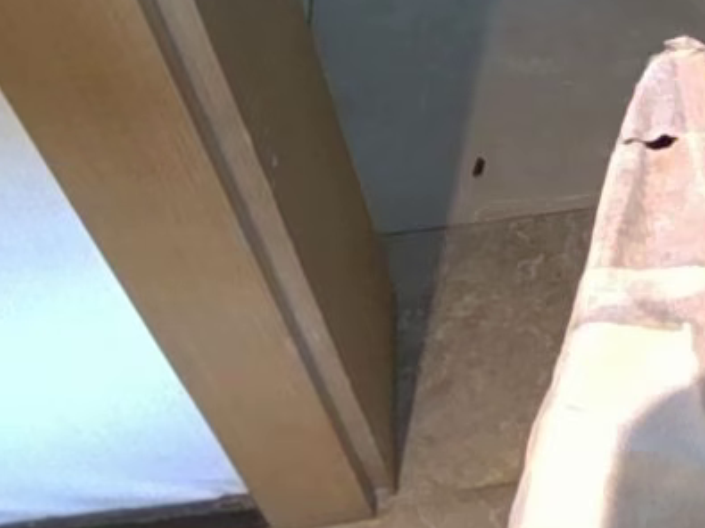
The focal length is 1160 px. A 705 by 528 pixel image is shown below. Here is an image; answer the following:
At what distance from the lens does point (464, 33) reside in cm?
114.4

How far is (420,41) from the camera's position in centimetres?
114.8

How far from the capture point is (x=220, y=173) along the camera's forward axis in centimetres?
57.6

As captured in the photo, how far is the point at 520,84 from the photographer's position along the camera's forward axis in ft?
3.552

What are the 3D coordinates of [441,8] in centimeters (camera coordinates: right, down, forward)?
(9.0, -25.7, 117.3)

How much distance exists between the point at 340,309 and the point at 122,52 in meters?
0.262

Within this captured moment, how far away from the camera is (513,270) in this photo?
3.135ft

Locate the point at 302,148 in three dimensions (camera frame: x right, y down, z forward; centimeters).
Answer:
(-2.6, -6.6, 68.6)

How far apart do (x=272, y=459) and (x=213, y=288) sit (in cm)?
17.4

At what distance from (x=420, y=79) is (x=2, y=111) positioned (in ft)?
2.006

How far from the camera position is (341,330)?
0.738 meters

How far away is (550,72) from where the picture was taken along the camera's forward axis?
1.085m

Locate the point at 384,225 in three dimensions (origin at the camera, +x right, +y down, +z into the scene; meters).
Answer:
(0.030, -0.032, 1.013)

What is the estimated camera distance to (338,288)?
74.2 centimetres

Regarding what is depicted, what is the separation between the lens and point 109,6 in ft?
1.623
